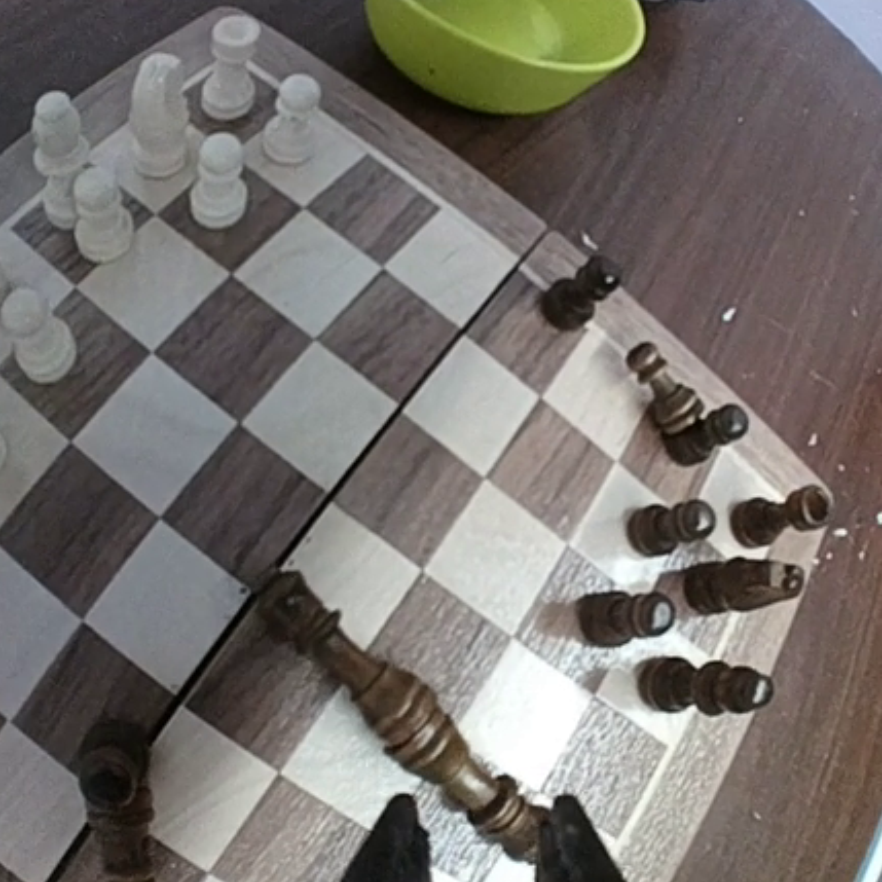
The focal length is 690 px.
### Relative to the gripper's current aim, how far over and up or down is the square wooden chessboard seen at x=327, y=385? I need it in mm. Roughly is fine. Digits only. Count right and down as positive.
[-41, -33]

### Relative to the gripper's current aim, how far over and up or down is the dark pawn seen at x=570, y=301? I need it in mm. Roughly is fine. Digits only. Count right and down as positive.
[+24, -49]

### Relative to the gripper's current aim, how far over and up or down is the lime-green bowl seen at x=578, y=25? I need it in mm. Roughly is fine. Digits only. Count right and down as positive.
[+39, -152]

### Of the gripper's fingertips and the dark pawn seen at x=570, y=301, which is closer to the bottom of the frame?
the gripper's fingertips

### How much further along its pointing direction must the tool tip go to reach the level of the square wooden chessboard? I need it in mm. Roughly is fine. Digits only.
105

